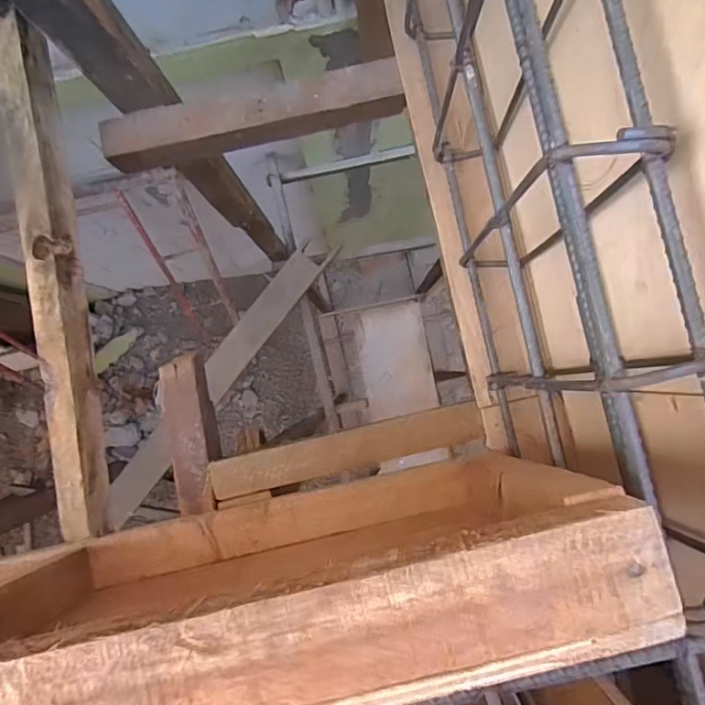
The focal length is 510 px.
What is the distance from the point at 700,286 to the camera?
355 millimetres

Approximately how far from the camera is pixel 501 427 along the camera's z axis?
2.139ft

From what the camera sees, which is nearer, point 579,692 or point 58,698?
point 58,698

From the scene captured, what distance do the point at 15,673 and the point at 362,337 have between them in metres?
1.51

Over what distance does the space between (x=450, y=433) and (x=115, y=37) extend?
60.2 centimetres

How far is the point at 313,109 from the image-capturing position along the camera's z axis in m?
0.69

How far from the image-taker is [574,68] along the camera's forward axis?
0.46 meters

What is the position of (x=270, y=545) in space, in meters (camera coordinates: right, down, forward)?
(-0.101, 0.237, 0.631)

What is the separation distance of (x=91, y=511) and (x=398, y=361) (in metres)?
1.22

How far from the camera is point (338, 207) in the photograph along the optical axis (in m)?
2.24

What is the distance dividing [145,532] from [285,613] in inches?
17.60

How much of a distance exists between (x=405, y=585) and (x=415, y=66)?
0.63 metres

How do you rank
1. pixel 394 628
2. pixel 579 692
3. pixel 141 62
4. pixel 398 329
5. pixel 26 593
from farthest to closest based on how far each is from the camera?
1. pixel 398 329
2. pixel 141 62
3. pixel 26 593
4. pixel 579 692
5. pixel 394 628

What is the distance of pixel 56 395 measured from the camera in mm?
617

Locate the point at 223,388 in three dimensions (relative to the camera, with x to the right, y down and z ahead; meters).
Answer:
(-0.399, 0.112, 1.589)

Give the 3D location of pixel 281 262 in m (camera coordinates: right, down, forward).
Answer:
(-0.244, -0.310, 1.762)

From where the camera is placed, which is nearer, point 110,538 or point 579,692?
point 579,692

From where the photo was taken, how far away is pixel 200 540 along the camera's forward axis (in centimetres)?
63.4

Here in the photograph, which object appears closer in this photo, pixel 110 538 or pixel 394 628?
pixel 394 628

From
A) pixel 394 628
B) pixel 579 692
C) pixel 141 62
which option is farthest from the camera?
pixel 141 62

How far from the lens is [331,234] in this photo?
235.1cm

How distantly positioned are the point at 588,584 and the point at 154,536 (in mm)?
541

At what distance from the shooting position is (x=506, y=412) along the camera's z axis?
644mm
